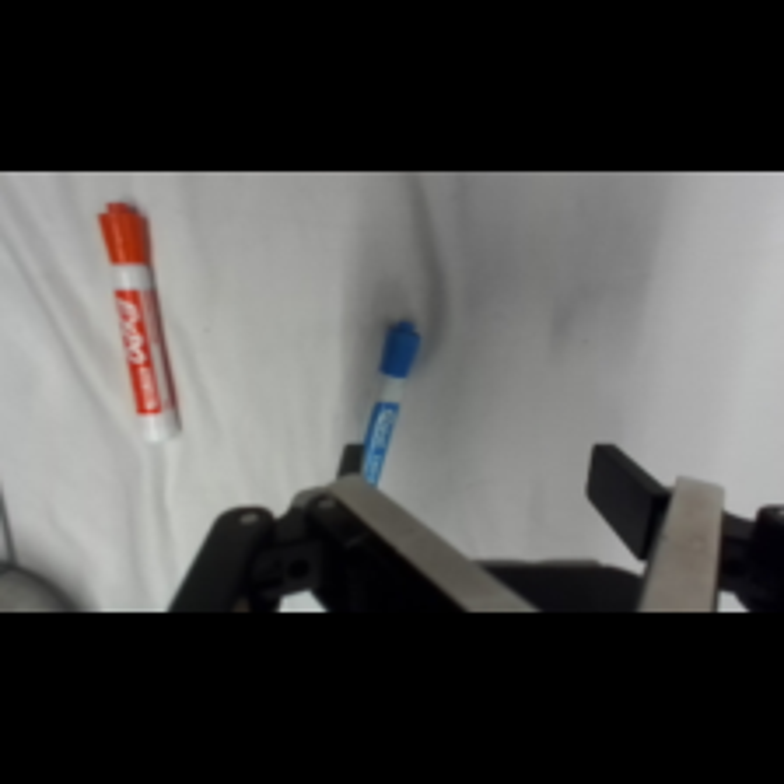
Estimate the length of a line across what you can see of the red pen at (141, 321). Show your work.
Real span ≈ 11.7 cm
Edges: (120, 206), (164, 440)
Apparent span = sqrt((164 - 120)^2 + (440 - 206)^2) = 238 px
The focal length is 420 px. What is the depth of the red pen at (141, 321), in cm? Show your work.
Distance from the camera = focal length * real span / apparent span = 420 * 11.7 / 238 = 20.6 cm
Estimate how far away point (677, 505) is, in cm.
10.0
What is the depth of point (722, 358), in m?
0.250
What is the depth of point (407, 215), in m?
0.219
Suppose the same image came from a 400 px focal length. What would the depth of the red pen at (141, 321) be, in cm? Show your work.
Distance from the camera = focal length * real span / apparent span = 400 * 11.7 / 238 = 19.7 cm
